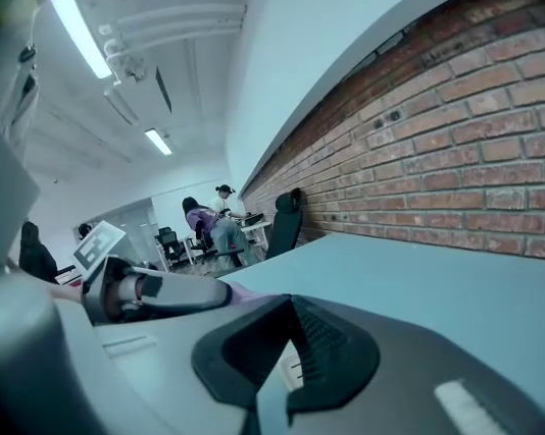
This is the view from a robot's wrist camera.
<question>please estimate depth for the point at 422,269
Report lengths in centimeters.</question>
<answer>27.5 cm</answer>
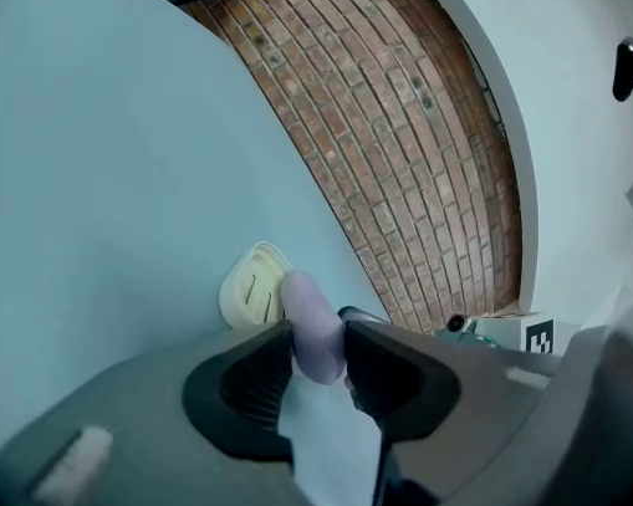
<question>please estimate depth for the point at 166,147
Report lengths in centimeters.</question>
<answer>10.9 cm</answer>
